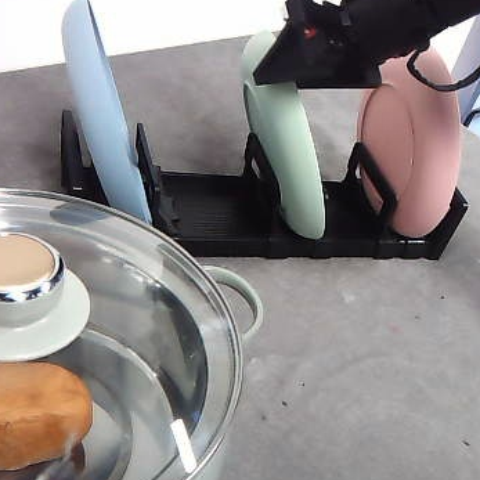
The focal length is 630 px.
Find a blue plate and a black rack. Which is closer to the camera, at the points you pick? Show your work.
Blue plate: at (97, 104), depth ≈ 47.2 cm
Black rack: at (217, 215), depth ≈ 66.8 cm
Depths: 47.2 < 66.8
Answer: blue plate
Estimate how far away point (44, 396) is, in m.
0.355
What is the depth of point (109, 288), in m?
0.419
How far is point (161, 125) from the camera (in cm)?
77.4
